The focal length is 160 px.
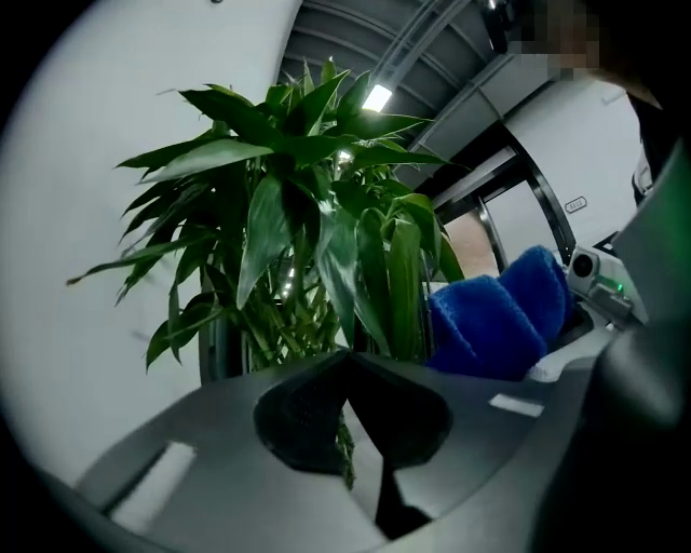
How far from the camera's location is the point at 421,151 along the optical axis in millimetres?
1625

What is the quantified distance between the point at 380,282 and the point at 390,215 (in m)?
0.12

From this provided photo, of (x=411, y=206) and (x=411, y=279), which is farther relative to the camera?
(x=411, y=206)

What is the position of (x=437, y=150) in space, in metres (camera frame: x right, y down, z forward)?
(1.164, -1.540, 1.579)

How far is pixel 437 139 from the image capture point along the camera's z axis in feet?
4.72

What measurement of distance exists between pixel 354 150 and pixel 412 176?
2.36 m

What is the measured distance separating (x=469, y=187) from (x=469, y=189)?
0.03 metres

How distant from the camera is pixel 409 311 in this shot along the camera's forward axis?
169mm

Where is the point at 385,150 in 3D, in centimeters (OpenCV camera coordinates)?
(6.8, -20.1, 22.4)

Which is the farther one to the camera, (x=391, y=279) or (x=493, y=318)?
(x=391, y=279)

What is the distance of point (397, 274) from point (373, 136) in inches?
8.93

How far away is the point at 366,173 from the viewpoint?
37.3cm

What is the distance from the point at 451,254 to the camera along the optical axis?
0.21 metres

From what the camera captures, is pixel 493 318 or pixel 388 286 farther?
pixel 388 286

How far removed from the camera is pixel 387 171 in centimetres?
38.5

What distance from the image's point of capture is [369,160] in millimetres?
260

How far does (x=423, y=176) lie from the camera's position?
2027 millimetres

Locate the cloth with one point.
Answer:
[497, 324]
